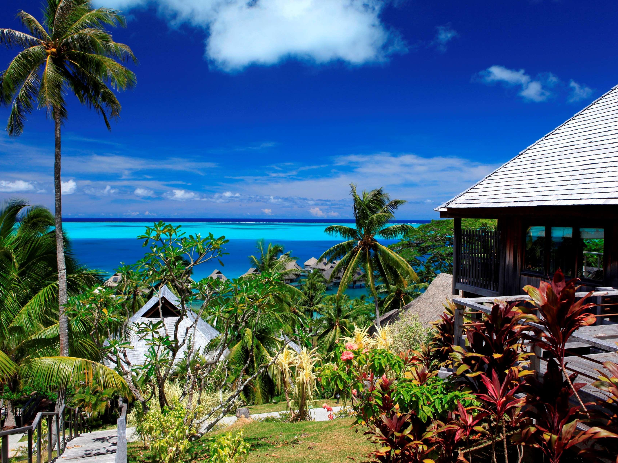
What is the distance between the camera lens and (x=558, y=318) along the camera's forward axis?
391cm

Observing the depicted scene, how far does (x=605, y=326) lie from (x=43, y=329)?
52.2 feet

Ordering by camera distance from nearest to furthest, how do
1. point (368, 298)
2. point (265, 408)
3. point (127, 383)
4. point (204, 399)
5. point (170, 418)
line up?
point (170, 418)
point (127, 383)
point (204, 399)
point (265, 408)
point (368, 298)

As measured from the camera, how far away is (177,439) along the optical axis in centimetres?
592

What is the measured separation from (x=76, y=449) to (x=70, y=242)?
1010 cm

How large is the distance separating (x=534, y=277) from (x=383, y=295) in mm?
39362

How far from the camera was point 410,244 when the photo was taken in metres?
32.3

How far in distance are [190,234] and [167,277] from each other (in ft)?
3.04

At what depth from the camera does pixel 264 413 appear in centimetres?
1481

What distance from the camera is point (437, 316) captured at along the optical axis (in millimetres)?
17014

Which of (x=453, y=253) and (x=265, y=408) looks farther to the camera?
(x=265, y=408)

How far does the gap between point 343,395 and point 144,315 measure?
1342cm

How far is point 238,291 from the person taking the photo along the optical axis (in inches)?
287

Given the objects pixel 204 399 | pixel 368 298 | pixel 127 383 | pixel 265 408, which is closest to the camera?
pixel 127 383

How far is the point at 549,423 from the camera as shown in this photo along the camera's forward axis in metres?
3.88

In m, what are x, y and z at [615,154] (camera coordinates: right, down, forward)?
(6.02, -1.52, 7.26)

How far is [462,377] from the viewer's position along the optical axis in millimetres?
5191

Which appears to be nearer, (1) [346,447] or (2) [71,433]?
(1) [346,447]

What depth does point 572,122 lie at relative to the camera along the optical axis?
30.4 ft

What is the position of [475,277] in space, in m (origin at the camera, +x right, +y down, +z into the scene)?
(4.36, 1.21, 9.75)

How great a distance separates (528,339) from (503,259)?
4618 millimetres

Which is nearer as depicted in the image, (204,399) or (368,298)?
(204,399)

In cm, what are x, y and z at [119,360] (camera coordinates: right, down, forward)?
(-346, 237, 697)
